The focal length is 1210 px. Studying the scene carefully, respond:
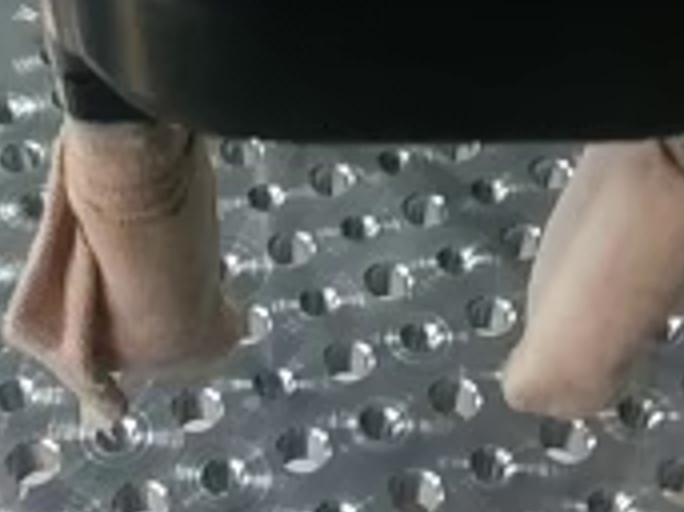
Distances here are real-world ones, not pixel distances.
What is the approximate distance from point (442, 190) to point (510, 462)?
0.06 m

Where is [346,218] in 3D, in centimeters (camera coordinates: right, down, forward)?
(0.1, -0.8, 24.0)

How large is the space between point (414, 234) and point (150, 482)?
0.236ft

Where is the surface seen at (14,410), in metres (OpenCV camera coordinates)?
(-0.057, 0.027, 0.208)

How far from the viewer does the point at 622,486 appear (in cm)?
20.3

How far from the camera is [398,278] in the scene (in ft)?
0.76

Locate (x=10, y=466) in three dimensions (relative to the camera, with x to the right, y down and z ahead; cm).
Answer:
(-5.5, 3.5, 20.1)

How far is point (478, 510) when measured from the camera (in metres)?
0.20

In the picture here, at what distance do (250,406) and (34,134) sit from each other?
82mm

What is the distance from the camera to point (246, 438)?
0.677ft

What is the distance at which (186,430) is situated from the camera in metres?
0.21

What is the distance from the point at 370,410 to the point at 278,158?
2.48 inches

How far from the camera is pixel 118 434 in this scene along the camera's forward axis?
8.13 inches

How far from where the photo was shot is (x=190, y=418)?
0.690 feet

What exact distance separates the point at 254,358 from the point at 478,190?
0.201ft

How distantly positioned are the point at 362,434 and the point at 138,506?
0.04m

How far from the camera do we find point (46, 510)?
19.6cm

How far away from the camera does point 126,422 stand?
0.21 meters
